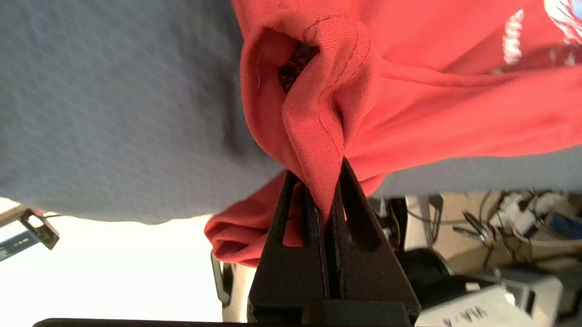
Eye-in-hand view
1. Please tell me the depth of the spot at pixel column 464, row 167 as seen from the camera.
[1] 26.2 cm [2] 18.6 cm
[1]
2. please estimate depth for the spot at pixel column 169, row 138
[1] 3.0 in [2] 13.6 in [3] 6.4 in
[3]
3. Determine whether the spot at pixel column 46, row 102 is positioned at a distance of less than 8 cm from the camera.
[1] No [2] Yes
[1]
